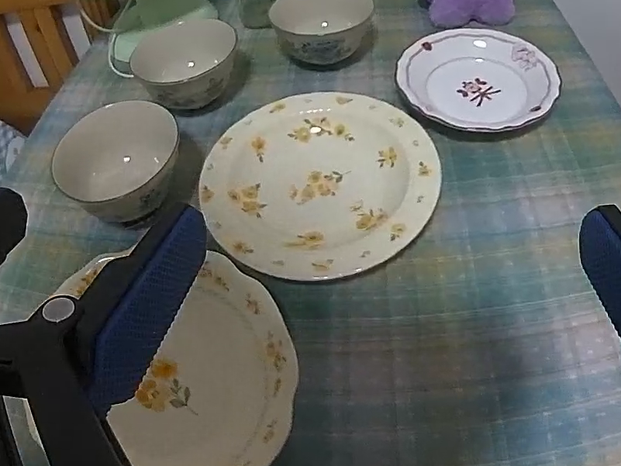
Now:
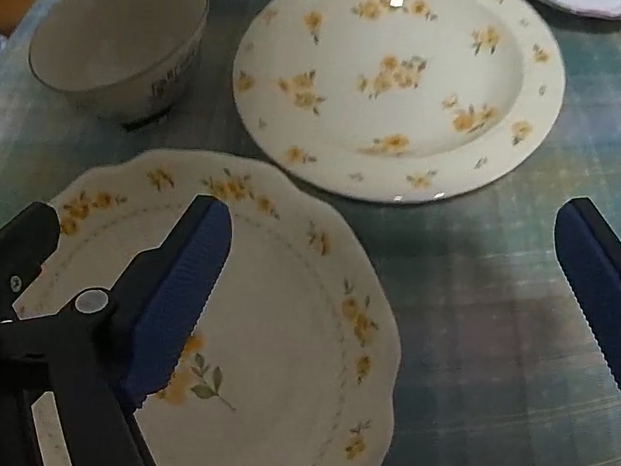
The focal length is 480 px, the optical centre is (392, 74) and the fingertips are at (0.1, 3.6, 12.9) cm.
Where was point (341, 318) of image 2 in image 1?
[265, 355]
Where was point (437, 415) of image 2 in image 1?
[332, 424]
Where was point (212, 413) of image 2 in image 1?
[182, 416]
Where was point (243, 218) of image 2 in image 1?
[205, 289]
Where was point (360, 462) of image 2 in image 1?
[270, 445]
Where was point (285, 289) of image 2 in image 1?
[232, 336]
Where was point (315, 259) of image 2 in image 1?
[250, 317]
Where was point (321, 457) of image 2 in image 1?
[249, 443]
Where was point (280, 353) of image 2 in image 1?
[228, 378]
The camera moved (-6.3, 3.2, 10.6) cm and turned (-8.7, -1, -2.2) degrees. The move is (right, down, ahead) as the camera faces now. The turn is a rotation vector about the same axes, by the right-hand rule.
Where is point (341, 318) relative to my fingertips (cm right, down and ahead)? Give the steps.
In image 1: (265, 355)
Lens distortion: too large to triangulate
Depth ≈ 19.0 cm
Right of the camera ≈ -2.2 cm
Down from the camera ≈ 10.7 cm
Offset = (right, down, depth) - fingertips = (-2.2, 10.7, 19.0) - (0.1, 3.6, 12.9) = (-2.3, 7.1, 6.1) cm
Between the fingers? no
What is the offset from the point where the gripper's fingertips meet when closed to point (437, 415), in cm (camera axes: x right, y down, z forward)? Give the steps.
In image 1: (332, 424)
Lens distortion: too large to triangulate
Depth ≈ 17.6 cm
Right of the camera ≈ 2.1 cm
Down from the camera ≈ 15.4 cm
Offset = (right, down, depth) - fingertips = (2.1, 15.4, 17.6) - (0.1, 3.6, 12.9) = (2.0, 11.8, 4.7) cm
Between the fingers? no
